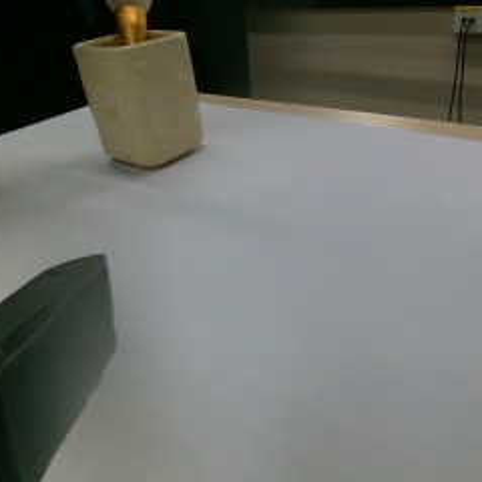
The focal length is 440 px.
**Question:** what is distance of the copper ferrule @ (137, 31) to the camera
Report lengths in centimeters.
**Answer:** That's 40.6 cm.

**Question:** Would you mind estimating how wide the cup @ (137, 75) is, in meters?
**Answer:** Something like 0.097 m.

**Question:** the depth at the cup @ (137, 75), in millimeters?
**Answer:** Its depth is about 360 mm.

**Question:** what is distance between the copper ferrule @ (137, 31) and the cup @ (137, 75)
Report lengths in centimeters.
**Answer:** Roughly 7.6 cm in a straight line.

